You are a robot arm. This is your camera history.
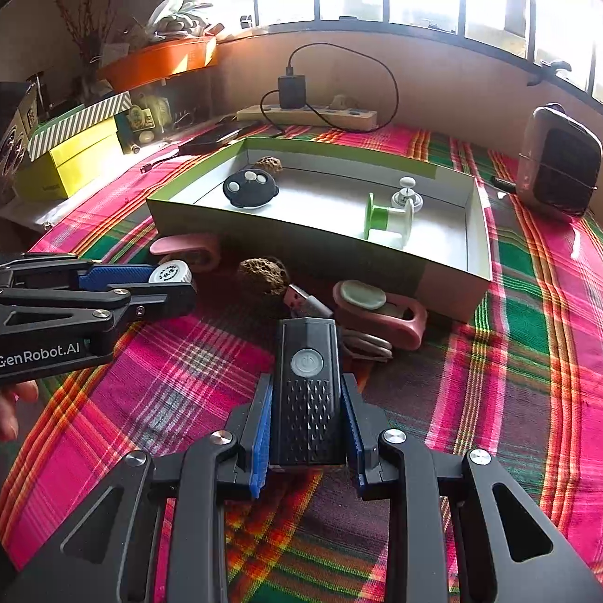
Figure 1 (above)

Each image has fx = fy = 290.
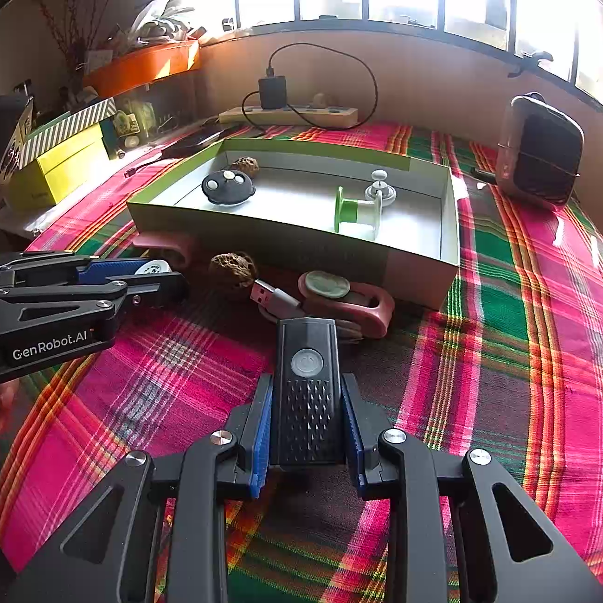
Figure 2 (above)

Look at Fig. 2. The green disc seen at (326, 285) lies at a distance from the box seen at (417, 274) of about 5 centimeters.
